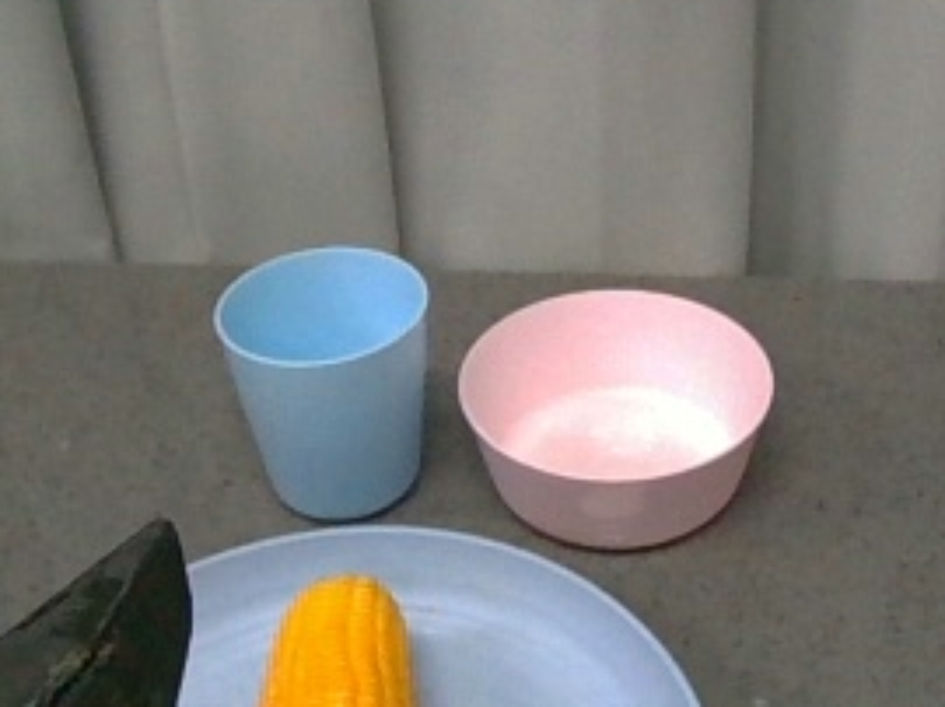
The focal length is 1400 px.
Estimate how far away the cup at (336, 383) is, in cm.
49.2
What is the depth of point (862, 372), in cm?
60.7
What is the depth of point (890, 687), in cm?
45.5
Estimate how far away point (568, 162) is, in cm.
64.8
